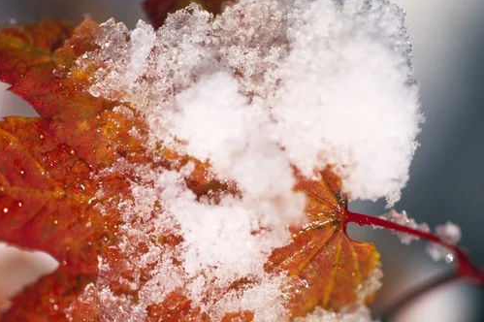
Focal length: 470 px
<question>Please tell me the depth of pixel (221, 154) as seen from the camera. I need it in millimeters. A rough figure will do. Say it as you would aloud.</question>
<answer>sixty-five millimetres</answer>
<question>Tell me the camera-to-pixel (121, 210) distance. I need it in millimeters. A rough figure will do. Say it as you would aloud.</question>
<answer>sixty-seven millimetres</answer>
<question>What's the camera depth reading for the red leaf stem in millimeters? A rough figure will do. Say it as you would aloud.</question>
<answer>sixty-five millimetres</answer>
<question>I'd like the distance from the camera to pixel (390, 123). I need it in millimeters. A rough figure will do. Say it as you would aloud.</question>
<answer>sixty-seven millimetres</answer>
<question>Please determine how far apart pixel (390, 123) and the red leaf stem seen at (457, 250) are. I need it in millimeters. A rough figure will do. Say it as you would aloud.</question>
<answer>twenty millimetres</answer>
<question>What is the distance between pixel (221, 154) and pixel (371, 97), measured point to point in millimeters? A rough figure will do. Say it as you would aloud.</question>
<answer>twenty-three millimetres</answer>
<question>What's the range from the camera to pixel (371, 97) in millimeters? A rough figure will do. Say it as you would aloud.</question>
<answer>sixty-five millimetres</answer>
